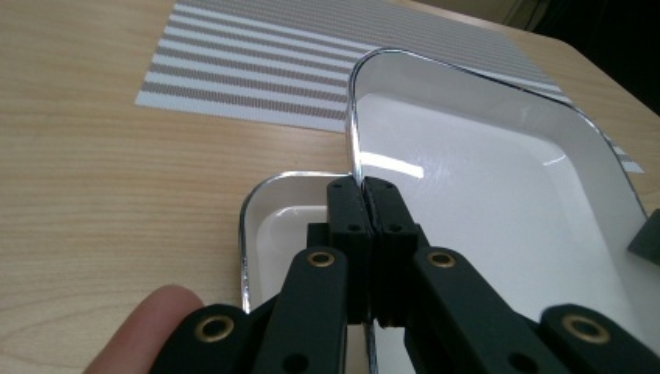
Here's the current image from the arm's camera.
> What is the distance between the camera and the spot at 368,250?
Roughly 3.0 in.
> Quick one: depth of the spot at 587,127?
Roughly 7.2 in.
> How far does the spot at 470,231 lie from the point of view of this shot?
Roughly 6.2 in.
